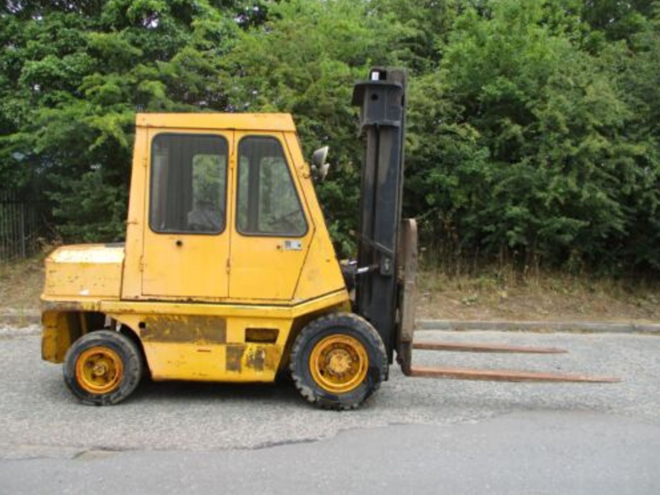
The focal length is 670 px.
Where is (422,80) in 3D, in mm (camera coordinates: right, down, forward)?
(1523, -2742, 11013)

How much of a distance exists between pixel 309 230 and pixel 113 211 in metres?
6.13

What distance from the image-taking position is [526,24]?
11356 mm

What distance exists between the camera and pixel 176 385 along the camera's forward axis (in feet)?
19.9

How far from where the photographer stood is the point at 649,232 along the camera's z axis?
11.1 meters

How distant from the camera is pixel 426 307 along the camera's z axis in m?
9.87

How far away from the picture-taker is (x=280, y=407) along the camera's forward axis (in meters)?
5.50

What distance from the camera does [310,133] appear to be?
33.1 ft

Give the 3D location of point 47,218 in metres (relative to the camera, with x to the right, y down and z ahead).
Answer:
(-5.16, -0.53, 12.24)

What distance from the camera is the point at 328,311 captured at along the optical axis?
5567 millimetres

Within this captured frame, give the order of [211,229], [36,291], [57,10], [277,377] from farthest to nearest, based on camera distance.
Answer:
[57,10], [36,291], [277,377], [211,229]

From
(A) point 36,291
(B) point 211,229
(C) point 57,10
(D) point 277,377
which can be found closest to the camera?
(B) point 211,229

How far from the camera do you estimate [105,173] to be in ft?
34.9

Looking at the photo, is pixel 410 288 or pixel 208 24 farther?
pixel 208 24

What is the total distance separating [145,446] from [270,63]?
728 cm

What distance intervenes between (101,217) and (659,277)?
30.6 ft

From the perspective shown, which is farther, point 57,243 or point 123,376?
point 57,243

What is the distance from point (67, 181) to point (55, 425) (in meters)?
6.63

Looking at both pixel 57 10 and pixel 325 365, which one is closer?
pixel 325 365

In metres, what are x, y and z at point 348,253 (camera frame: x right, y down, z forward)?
(0.26, 0.09, 9.62)

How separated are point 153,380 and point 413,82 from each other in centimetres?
689

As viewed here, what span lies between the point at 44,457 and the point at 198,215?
208 centimetres

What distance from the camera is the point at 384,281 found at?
18.5ft
